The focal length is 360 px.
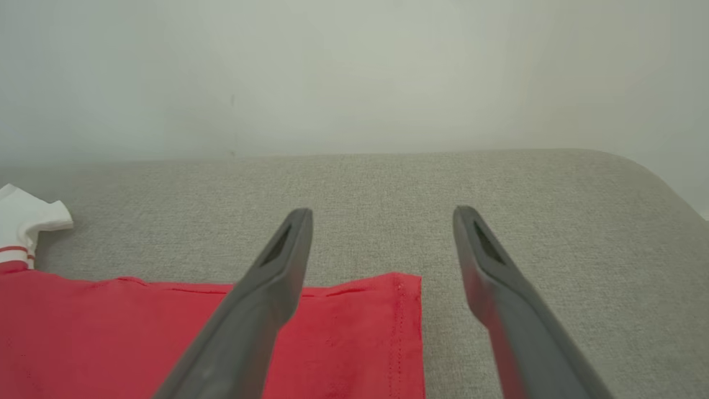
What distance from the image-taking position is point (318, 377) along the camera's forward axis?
0.622 ft

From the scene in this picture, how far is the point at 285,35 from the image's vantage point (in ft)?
1.532

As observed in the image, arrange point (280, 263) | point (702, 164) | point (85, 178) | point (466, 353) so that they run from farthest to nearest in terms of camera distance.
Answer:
point (702, 164) → point (85, 178) → point (466, 353) → point (280, 263)

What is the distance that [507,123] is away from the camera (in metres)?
0.516

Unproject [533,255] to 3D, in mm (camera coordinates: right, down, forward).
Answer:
(132, 41, 248)

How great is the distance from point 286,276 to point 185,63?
0.504 metres

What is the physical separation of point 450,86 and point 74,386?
0.485 m

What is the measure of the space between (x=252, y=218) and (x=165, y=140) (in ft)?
1.160

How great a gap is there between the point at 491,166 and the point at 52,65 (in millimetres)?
588

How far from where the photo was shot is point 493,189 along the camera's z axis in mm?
317

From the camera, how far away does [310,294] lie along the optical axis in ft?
0.749

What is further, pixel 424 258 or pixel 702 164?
pixel 702 164

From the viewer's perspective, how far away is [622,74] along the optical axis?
0.460 m

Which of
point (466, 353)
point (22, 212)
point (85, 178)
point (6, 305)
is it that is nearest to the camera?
point (466, 353)

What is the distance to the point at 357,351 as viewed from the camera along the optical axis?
0.197 m

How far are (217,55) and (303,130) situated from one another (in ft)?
0.480

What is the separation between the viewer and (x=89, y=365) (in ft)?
0.670

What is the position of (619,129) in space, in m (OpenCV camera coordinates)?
(0.414, -0.111, 0.508)

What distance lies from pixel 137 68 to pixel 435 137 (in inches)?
16.70

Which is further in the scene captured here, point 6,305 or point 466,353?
point 6,305

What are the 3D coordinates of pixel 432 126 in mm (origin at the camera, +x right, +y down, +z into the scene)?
(119, -111, 527)

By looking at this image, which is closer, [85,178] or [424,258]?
[424,258]

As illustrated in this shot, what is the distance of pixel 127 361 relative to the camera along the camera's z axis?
0.205 metres
